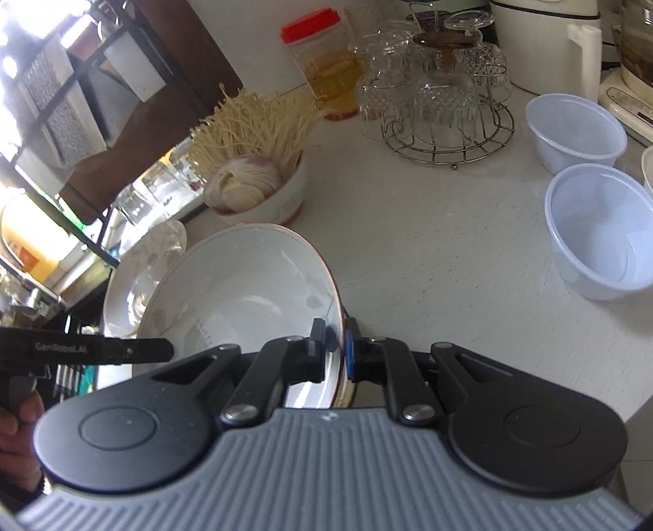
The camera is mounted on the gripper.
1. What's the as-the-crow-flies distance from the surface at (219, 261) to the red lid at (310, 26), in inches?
13.3 in
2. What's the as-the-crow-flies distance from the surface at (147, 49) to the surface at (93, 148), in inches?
6.2 in
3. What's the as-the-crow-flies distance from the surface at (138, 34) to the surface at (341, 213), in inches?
12.8 in
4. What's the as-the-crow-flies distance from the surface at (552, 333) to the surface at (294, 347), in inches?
7.3 in
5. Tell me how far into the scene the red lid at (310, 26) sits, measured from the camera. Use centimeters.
32.4 cm
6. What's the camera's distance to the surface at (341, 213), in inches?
12.3 in
